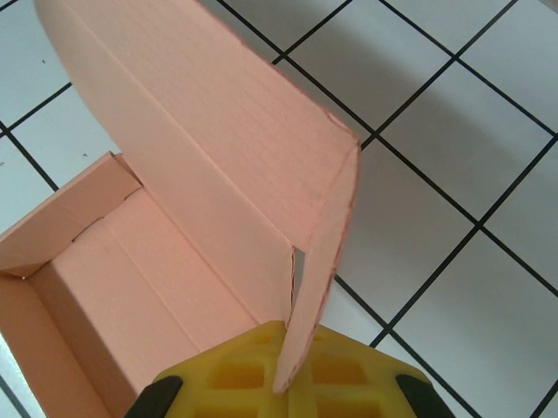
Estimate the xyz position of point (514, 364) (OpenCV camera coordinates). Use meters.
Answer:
(0.154, 0.099, 0.223)

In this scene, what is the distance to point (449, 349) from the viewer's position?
0.737 ft

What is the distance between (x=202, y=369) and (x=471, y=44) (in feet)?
1.074

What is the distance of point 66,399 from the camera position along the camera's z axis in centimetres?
18.8

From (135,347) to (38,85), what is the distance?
0.219 metres

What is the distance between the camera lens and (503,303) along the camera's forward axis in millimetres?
232

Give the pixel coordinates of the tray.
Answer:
[114, 279]

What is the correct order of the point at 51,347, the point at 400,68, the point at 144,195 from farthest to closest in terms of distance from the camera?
the point at 400,68 → the point at 144,195 → the point at 51,347

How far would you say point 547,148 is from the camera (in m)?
0.261

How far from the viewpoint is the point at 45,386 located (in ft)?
0.601

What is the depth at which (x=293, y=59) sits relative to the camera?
0.280 m

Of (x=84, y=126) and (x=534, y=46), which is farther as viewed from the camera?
(x=534, y=46)

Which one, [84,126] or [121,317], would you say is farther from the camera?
[84,126]

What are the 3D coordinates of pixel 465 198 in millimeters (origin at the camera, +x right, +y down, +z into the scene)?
(137, -11, 251)

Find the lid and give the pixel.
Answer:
(201, 131)

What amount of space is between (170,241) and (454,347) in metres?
0.203

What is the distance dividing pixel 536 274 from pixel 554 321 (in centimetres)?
3.2

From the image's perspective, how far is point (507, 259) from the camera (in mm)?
240

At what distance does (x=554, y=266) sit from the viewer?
23.9 centimetres
